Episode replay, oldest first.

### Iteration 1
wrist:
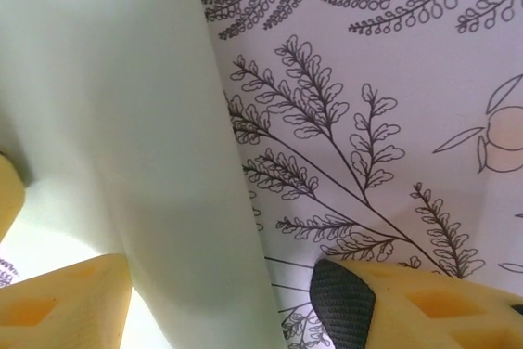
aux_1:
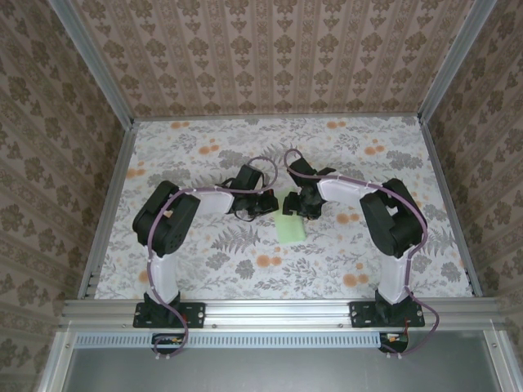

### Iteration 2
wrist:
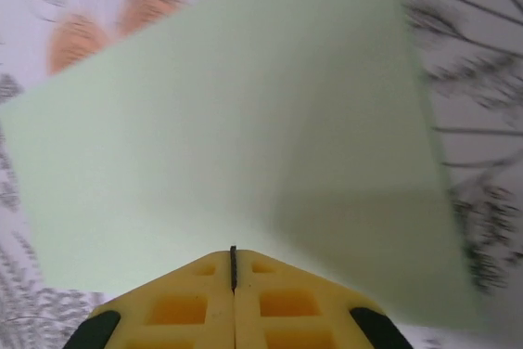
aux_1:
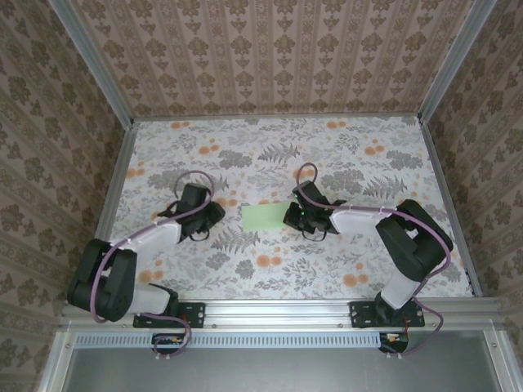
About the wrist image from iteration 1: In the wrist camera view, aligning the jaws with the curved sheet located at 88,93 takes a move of 3.5 cm to the left and 4.3 cm up.
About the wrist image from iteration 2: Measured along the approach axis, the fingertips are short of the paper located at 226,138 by 2.7 cm.
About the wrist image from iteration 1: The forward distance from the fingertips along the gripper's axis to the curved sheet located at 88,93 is 1.3 cm.
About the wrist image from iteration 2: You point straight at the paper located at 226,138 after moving 0.2 cm to the left and 2.4 cm up.
